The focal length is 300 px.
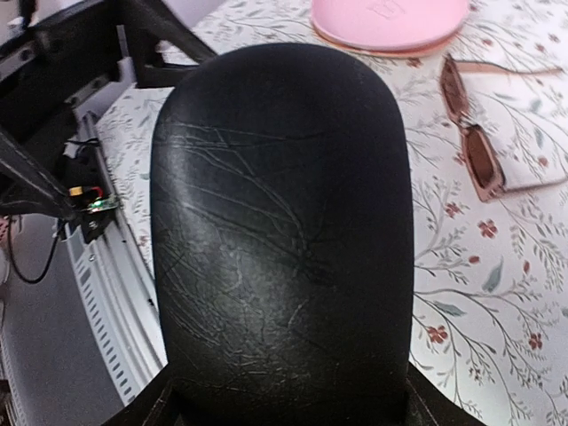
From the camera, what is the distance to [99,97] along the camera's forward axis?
1.689 ft

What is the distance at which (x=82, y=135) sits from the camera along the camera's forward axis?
494mm

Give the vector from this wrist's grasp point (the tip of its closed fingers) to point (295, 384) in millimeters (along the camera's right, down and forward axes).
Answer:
(1, -14, -34)

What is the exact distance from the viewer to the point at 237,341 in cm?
6.1

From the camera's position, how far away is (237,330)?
0.061 metres

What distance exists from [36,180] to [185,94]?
6.3cm

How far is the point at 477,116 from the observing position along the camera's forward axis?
24.6 centimetres

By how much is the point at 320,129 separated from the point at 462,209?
0.219 metres

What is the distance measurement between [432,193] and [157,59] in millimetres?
235

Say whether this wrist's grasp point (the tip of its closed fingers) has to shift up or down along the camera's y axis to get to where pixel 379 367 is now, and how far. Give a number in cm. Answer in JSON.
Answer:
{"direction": "up", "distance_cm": 1.7}

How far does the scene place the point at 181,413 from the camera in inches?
2.51

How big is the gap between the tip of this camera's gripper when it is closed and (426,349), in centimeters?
16.3

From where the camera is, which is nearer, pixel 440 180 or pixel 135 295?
pixel 440 180

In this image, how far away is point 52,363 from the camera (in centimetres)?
33.4

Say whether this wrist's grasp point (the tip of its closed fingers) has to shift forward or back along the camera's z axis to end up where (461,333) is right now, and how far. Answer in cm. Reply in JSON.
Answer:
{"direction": "forward", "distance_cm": 10.2}

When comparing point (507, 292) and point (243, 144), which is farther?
point (507, 292)

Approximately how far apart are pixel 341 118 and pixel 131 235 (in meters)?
0.355

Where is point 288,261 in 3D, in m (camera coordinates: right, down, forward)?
(0.001, 0.010, 0.061)

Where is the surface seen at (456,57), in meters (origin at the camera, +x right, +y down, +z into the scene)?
(0.193, -0.173, 0.274)

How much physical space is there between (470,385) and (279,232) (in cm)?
22.8

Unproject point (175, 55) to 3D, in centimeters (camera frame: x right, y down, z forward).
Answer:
(-19.3, -27.4, 46.1)

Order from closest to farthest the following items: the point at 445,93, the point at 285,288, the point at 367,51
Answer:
the point at 285,288, the point at 445,93, the point at 367,51

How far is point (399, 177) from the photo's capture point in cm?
6.3

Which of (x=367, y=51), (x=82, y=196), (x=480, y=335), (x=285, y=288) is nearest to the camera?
(x=285, y=288)

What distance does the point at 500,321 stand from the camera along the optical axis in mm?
186

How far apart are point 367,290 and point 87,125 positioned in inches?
24.75

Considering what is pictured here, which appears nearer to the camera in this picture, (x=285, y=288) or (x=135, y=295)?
(x=285, y=288)
